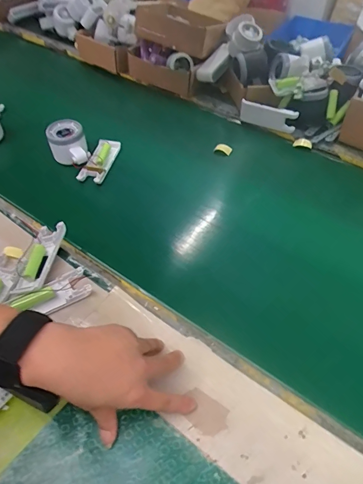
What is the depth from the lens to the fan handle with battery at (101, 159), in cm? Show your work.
Edges: (108, 140), (82, 182)
True size parallel to the image plane ~ 8.1 cm
Size in pixels = sqrt((108 - 82)**2 + (182 - 140)**2) = 49 px
Focal length ~ 370 px
Depth = focal length * true size / size in pixels = 370 * 8.1 / 49 = 61.2 cm
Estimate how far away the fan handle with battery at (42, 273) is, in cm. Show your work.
Edges: (58, 222), (26, 293)
True size parallel to the image plane ~ 9.7 cm
Size in pixels = sqrt((58 - 26)**2 + (293 - 222)**2) = 78 px
Depth = focal length * true size / size in pixels = 370 * 9.7 / 78 = 46.0 cm
